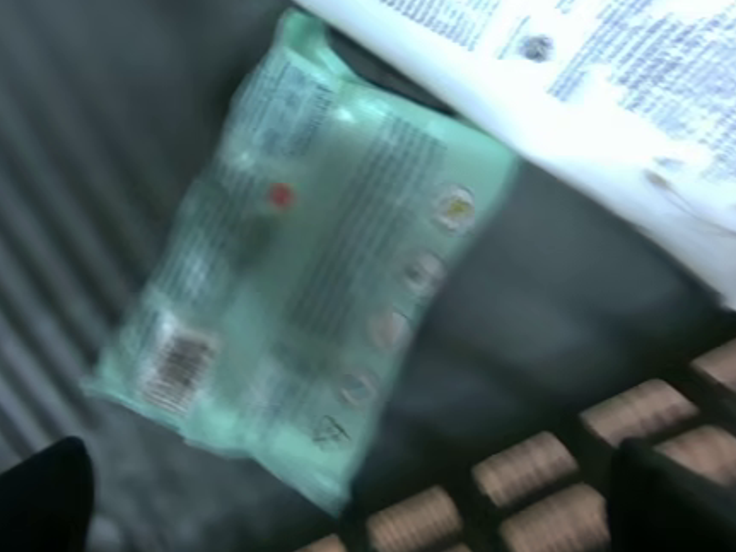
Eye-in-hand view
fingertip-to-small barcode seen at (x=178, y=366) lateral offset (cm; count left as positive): 5.0
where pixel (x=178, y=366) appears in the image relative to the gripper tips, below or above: above
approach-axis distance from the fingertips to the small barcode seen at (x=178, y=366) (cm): 7.2
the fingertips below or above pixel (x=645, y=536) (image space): above
